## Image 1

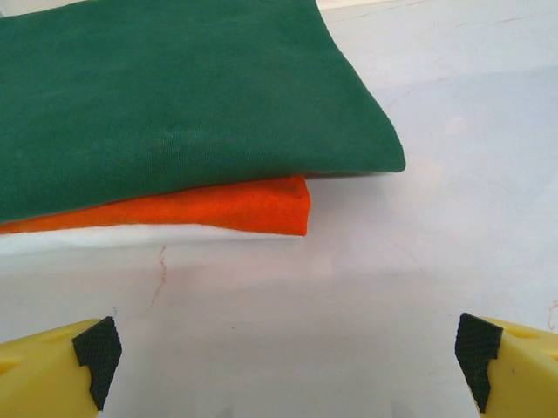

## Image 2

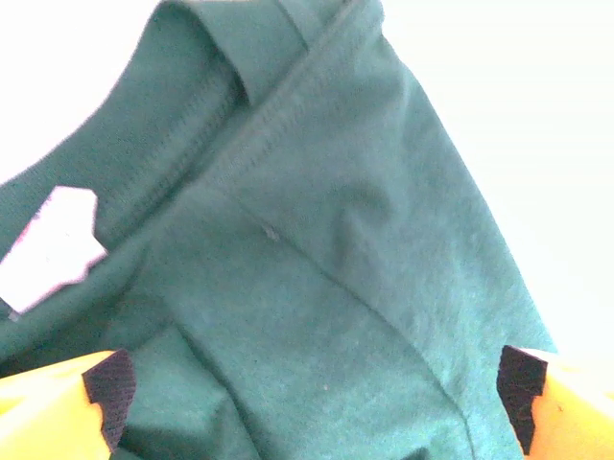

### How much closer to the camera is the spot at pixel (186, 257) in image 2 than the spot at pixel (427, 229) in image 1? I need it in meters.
0.063 m

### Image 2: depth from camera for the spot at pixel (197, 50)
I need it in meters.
0.121 m

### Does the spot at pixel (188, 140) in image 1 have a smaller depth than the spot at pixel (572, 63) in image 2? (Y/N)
Y

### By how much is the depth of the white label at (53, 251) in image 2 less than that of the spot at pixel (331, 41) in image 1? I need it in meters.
0.125 m

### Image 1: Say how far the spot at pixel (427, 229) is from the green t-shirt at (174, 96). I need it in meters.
0.145 m

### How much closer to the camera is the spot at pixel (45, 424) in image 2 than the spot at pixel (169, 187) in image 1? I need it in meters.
0.086 m

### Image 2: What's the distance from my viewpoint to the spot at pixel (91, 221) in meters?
0.107 m

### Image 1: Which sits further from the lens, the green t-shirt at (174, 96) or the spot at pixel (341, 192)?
the spot at pixel (341, 192)

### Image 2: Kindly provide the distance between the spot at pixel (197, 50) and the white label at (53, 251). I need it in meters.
0.075 m

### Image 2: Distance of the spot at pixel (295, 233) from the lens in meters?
0.127 m

